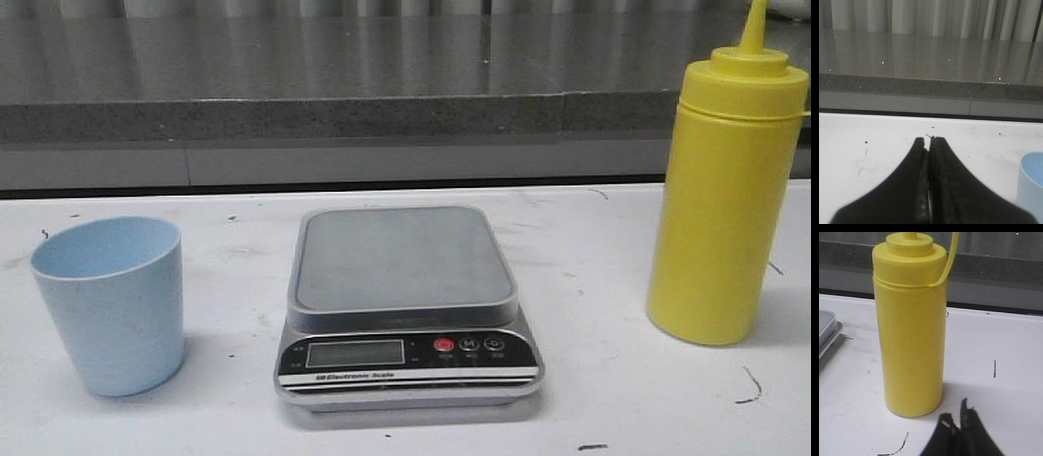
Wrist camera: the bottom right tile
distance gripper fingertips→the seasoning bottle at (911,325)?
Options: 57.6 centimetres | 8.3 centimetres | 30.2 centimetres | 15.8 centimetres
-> 15.8 centimetres
